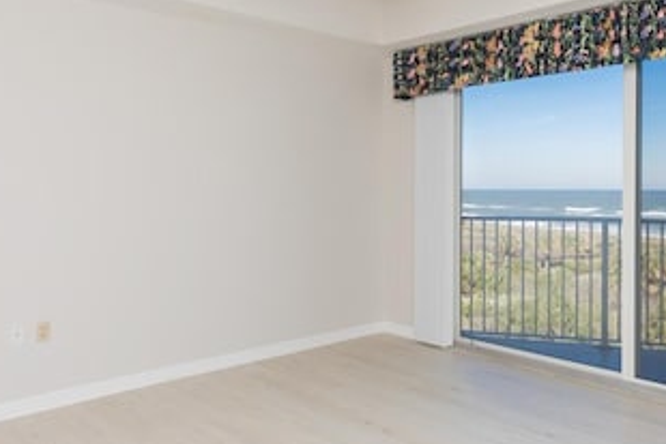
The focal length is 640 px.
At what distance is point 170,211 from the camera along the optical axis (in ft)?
13.8

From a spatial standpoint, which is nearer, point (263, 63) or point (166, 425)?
point (166, 425)

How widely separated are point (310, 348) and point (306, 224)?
0.92m

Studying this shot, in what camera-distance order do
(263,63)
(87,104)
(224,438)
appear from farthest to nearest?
1. (263,63)
2. (87,104)
3. (224,438)

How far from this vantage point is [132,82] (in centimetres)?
400

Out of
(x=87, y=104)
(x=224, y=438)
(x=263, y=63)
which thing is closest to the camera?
(x=224, y=438)

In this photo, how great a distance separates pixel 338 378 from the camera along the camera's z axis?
412 cm

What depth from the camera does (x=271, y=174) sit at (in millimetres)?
4642

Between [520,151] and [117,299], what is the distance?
289 cm

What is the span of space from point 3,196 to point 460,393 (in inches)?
107

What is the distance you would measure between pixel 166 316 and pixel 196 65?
1.61 meters

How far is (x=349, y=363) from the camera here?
4.44 meters

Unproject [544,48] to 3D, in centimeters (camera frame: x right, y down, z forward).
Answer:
(136, -111, 390)

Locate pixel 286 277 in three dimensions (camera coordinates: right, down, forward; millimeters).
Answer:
(-305, 397, 4749)

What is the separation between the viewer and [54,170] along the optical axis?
378cm

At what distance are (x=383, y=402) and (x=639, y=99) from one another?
2319mm

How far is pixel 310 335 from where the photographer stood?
16.0 ft

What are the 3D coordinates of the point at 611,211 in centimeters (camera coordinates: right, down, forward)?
(179, -7, 392)

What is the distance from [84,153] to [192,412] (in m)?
1.59

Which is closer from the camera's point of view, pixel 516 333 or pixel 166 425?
pixel 166 425

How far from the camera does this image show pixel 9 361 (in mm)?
3689

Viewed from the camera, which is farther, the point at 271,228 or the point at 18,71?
the point at 271,228

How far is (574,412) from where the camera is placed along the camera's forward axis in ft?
11.0
